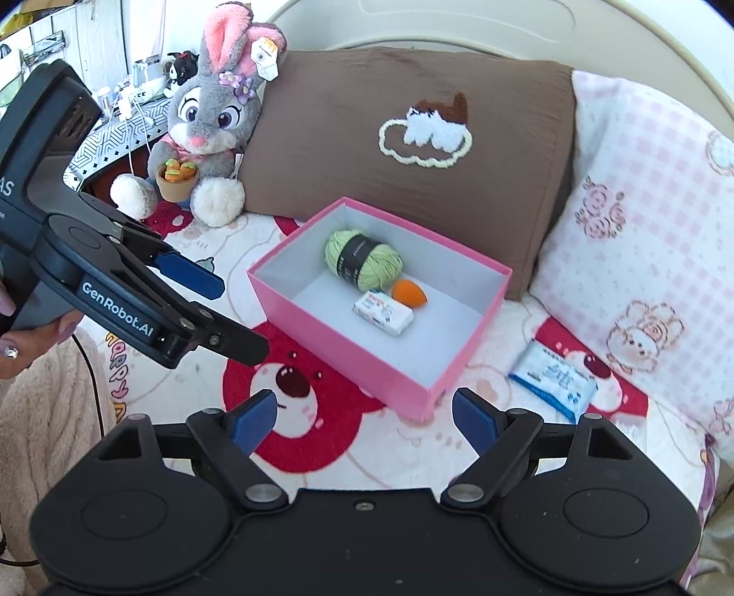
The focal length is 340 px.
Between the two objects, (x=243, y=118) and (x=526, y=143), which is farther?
(x=243, y=118)

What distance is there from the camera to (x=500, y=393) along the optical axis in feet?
1.372

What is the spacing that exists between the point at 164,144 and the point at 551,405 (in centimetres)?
85.9

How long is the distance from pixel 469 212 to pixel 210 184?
1.651 ft

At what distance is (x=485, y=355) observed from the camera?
45.6cm

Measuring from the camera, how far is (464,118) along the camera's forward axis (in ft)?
1.270

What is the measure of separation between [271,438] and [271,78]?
2.076 feet

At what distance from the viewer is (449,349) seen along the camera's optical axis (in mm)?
465

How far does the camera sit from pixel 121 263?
0.116 metres

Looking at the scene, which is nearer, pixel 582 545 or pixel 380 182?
pixel 582 545

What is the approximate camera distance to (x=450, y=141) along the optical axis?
0.411 meters

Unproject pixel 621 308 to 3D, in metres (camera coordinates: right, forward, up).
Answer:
(0.356, 0.374, 0.012)

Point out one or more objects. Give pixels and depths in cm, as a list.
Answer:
- small white tissue pack [383, 313]: 48.5 cm
- orange sponge [408, 291]: 49.4 cm
- green yarn ball [364, 255]: 49.3 cm
- blue-white wipes pack [553, 381]: 39.6 cm
- pink box [349, 362]: 40.4 cm
- brown pillow [413, 133]: 44.2 cm

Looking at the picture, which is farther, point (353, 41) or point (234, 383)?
point (353, 41)

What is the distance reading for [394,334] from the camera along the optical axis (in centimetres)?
47.7

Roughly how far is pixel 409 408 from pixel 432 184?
30.6 centimetres

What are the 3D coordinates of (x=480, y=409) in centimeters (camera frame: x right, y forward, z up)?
(4.1, 11.2, -3.2)

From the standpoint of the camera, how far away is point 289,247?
478 millimetres
